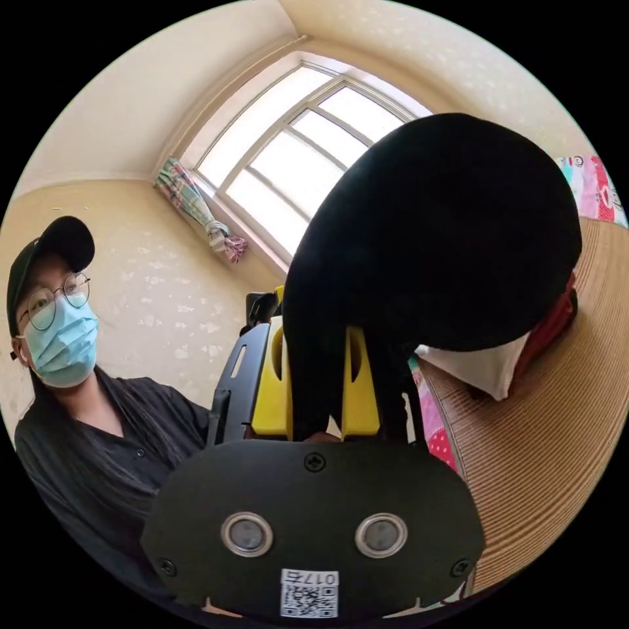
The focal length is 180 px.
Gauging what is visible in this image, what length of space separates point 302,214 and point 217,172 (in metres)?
0.96

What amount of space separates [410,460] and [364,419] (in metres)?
0.02

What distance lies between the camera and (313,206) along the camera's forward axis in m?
1.20

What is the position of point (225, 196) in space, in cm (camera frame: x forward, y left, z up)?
(126.2, 75.6, 106.2)

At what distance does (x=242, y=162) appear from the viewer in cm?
112.2

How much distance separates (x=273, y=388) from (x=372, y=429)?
0.04 metres

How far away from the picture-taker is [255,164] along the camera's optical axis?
1.13 m

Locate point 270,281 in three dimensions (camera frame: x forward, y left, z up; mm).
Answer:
(1330, 320, 294)

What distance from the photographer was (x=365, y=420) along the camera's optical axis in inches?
2.39

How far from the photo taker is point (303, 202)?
1.20m

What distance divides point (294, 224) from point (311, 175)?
1.327ft

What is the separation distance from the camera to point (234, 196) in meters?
1.27

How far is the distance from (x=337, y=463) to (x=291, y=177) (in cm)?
158.5

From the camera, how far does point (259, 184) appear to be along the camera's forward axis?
119.9cm

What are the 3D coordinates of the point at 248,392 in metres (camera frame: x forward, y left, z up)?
(0.069, 0.027, -0.030)

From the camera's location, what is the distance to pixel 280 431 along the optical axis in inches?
2.29

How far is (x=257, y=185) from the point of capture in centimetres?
120.4

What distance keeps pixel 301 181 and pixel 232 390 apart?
151.4cm
